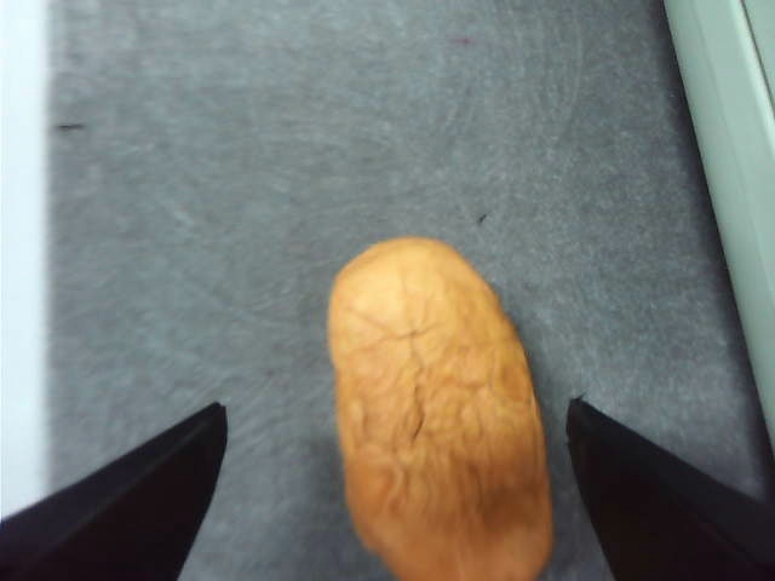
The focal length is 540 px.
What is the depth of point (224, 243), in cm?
18.0
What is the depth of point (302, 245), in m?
0.181
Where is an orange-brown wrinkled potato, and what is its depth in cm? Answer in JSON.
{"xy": [440, 418], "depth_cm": 12.7}
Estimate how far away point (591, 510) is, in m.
0.111
